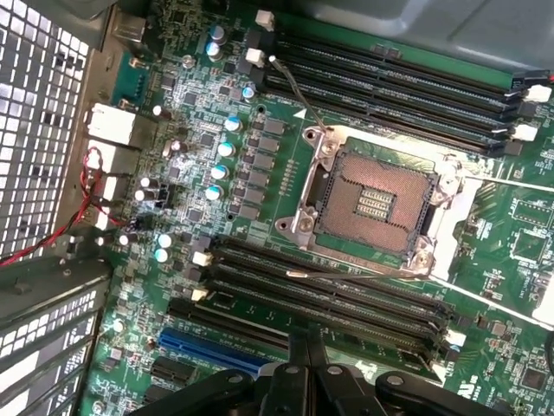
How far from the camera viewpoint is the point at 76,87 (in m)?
0.168

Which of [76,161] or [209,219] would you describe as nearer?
[76,161]

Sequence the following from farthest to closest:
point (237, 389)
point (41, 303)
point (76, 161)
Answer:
point (76, 161), point (41, 303), point (237, 389)

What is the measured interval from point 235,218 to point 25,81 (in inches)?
4.73

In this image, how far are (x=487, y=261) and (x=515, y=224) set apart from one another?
2.6 cm

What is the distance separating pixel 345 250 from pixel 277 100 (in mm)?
98

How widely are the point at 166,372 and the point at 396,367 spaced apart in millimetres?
136

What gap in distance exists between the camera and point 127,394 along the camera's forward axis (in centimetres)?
22.3

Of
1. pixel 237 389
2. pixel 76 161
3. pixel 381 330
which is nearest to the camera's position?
pixel 237 389

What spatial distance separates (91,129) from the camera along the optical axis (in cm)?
18.0

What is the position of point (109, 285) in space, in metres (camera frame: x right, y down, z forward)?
(-0.108, 0.048, 0.219)

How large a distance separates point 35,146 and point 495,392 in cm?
28.4

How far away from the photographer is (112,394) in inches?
8.81

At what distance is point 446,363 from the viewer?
19.0 centimetres

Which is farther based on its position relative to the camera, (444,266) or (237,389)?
(444,266)

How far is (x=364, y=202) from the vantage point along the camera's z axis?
20.1cm

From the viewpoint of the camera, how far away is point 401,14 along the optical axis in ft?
0.560

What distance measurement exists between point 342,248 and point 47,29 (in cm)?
17.9

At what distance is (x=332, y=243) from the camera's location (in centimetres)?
20.4

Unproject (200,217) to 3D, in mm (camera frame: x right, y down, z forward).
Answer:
(-47, 3, 210)

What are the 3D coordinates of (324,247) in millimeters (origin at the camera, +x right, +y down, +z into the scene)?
(29, 21, 204)

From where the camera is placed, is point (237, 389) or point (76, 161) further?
point (76, 161)

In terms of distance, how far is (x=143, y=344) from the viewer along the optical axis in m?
0.220
